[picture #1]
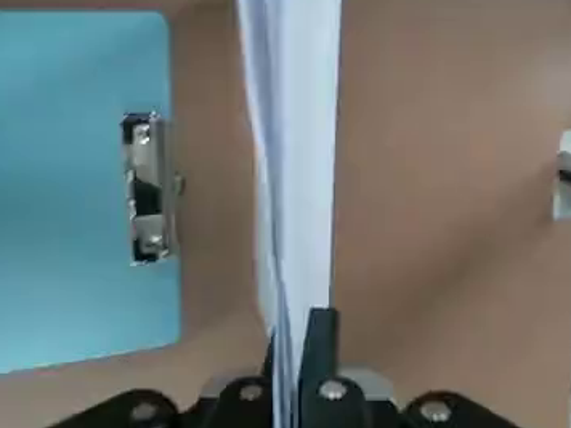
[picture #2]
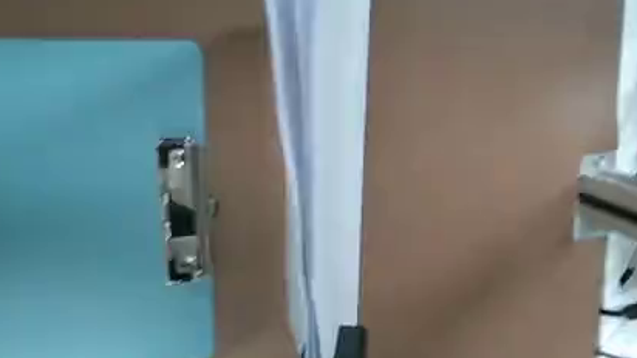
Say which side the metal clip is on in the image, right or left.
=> left
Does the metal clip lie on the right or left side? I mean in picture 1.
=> left
